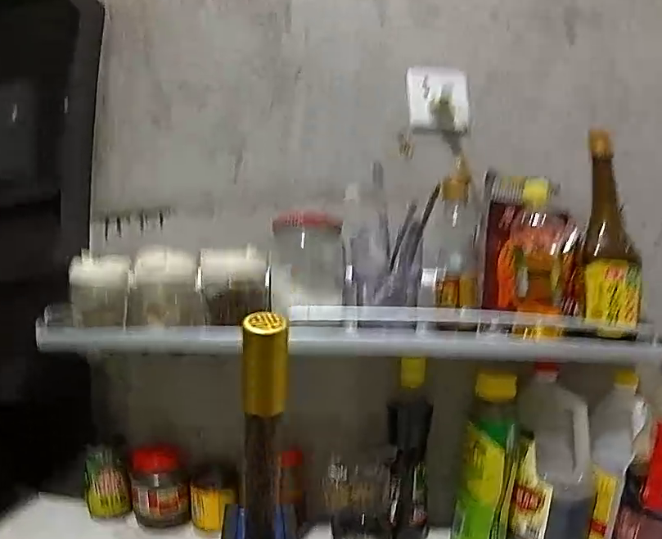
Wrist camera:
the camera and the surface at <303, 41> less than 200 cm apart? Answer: Yep.
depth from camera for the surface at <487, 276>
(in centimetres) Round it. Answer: Around 62 cm.
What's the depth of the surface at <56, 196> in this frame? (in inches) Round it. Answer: Around 26 in.
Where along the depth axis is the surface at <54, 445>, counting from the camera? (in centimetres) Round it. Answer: Around 67 cm.
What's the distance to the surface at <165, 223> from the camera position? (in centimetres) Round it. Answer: Around 70 cm.
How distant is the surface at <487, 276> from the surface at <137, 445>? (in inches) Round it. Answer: Around 22 in.
